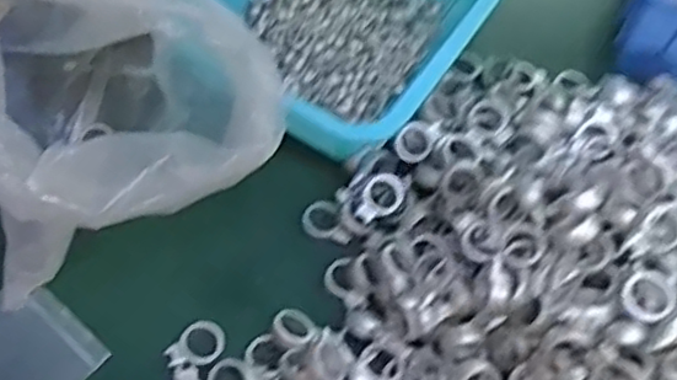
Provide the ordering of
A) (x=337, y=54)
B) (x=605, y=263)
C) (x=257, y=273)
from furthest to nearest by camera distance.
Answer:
(x=337, y=54), (x=257, y=273), (x=605, y=263)

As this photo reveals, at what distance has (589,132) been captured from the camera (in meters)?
0.516

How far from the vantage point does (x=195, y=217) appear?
495mm

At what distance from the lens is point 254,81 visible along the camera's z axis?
400 mm

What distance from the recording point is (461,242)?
1.585 ft

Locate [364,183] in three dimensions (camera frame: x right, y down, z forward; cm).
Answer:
(1.6, -0.4, 52.0)

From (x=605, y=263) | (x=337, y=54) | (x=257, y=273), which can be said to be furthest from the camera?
(x=337, y=54)

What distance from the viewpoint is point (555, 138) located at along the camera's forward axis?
1.658 ft

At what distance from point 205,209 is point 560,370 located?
233 mm

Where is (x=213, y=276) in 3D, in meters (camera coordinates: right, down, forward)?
(-0.080, 0.054, 0.483)

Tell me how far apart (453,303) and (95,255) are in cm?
22.6

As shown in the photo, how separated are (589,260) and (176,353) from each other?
247 millimetres

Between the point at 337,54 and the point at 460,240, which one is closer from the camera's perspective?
the point at 460,240

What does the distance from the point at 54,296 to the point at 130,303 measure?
4.8 centimetres

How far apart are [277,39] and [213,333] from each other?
9.41 inches

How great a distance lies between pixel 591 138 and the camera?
1.686 ft

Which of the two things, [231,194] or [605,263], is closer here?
[605,263]

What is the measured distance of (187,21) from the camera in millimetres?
391

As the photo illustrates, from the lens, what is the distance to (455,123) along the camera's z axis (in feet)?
1.760

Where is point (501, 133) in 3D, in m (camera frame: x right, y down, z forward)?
(0.109, -0.039, 0.529)

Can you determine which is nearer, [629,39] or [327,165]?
[327,165]

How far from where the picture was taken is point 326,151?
51.5 centimetres

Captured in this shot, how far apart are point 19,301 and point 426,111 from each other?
296 mm
